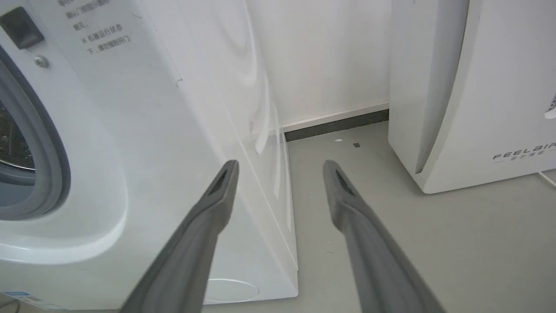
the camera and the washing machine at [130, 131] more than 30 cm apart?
no
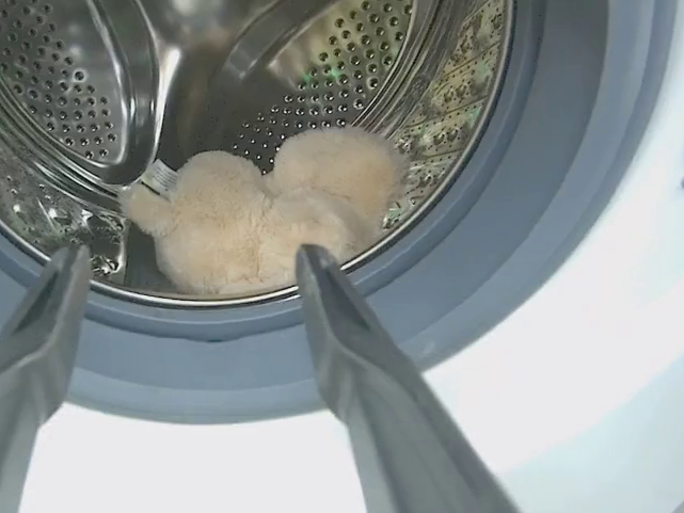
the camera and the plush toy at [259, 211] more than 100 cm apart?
no
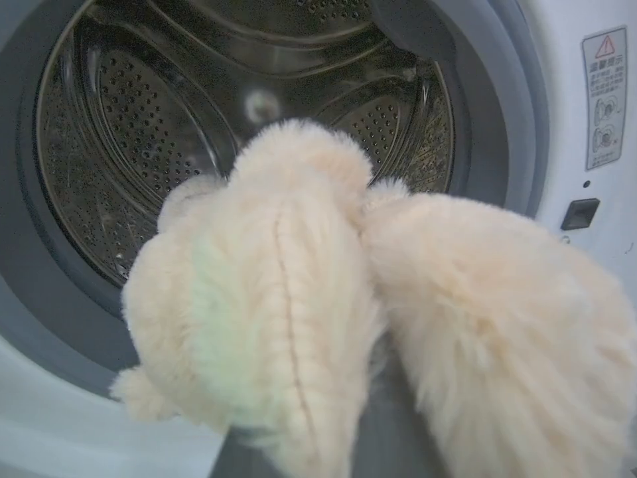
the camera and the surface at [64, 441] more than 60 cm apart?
no
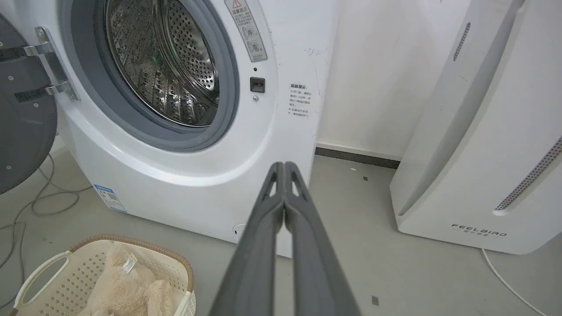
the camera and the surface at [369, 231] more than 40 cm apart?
yes
